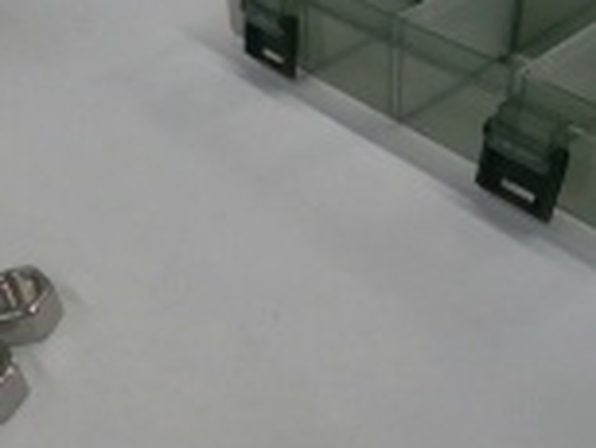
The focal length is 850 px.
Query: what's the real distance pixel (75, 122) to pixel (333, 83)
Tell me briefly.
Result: Around 0.10 m, point to point.
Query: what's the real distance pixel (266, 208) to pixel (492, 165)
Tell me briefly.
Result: Around 0.07 m, point to point.
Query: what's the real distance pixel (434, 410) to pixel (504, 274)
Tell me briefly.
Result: Around 0.05 m, point to point.
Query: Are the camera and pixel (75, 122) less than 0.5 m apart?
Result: Yes.
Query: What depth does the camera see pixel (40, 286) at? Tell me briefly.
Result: About 0.24 m from the camera.
